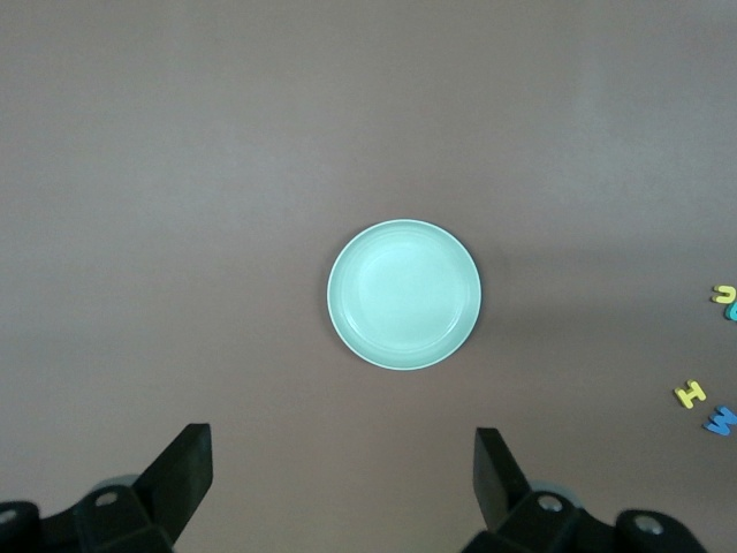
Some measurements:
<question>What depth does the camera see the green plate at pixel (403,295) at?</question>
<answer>60.2 centimetres</answer>
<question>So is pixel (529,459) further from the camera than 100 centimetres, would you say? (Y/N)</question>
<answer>N</answer>
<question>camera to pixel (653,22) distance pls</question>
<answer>55.5 centimetres</answer>
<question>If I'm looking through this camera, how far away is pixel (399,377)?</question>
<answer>62.5 centimetres</answer>
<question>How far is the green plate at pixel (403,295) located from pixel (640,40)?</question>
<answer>44.0 centimetres</answer>
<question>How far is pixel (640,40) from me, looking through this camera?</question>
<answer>55.8 centimetres</answer>
